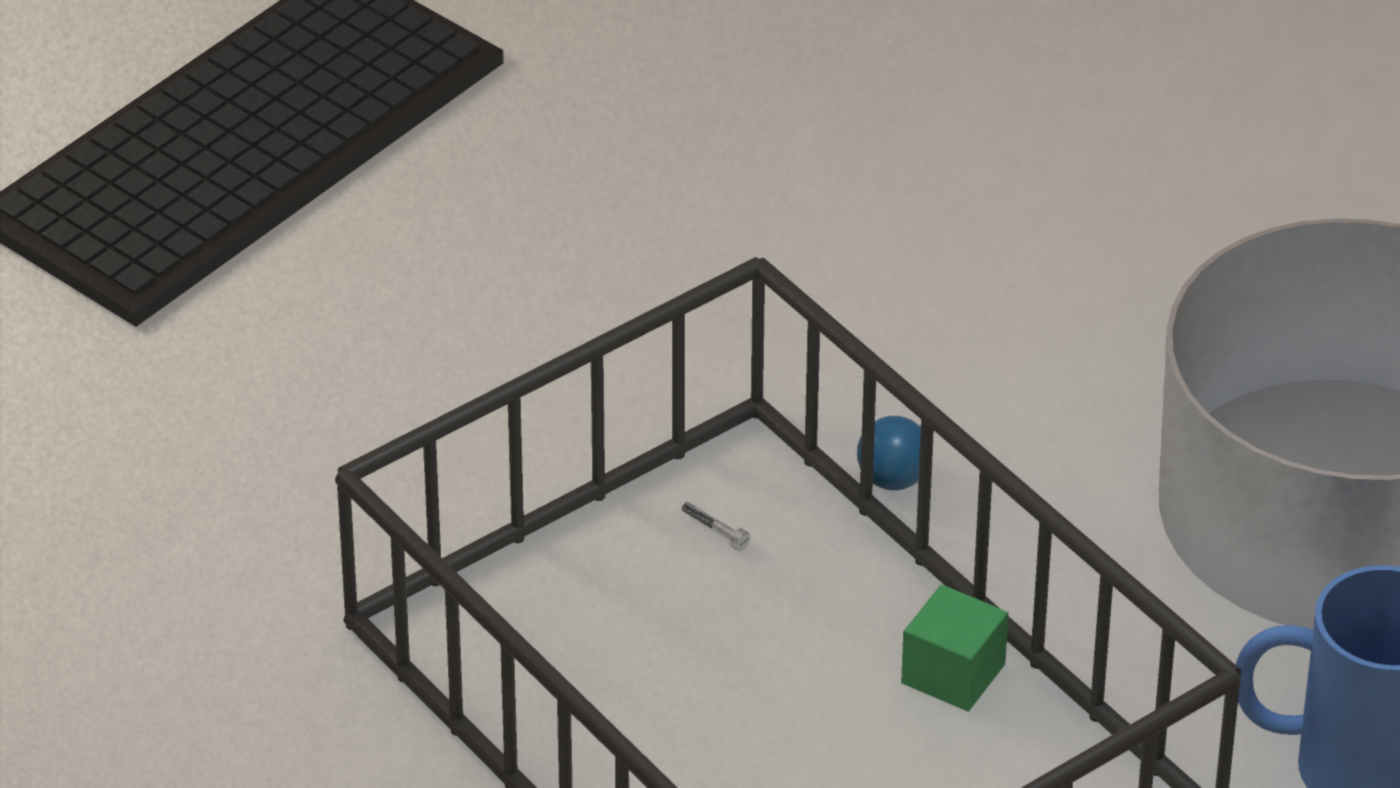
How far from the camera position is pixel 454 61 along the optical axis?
3.071m

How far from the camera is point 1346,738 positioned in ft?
8.635

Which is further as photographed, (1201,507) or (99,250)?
(99,250)

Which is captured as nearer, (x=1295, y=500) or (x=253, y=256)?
(x=1295, y=500)

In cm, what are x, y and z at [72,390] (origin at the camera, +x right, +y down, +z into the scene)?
(-34.1, -0.2, 289.1)

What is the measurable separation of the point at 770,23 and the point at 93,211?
16.72 inches

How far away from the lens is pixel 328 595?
2777 mm

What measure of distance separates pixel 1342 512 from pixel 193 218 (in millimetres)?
686

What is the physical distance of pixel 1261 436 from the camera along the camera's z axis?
2.862 meters

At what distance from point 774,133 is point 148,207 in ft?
1.184

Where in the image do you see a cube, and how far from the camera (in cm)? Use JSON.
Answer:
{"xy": [954, 647], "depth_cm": 269.6}

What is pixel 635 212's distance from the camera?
3000 mm

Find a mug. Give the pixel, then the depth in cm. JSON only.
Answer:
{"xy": [1341, 683], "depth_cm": 261.1}

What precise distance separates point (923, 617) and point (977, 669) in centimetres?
3.8

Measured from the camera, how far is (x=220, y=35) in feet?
10.217

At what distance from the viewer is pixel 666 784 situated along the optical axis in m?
2.527

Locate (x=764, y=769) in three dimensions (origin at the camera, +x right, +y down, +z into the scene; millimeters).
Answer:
(33, 189, 2688)

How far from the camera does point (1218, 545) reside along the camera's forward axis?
275.7 centimetres
